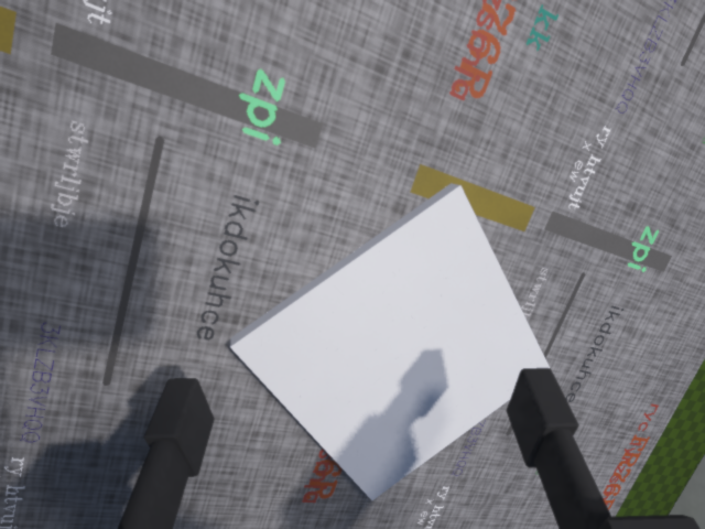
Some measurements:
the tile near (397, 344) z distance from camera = 5.6 inches
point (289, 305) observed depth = 5.0 inches
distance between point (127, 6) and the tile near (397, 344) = 4.9 inches
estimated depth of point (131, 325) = 4.8 inches
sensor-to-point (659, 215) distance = 6.5 inches
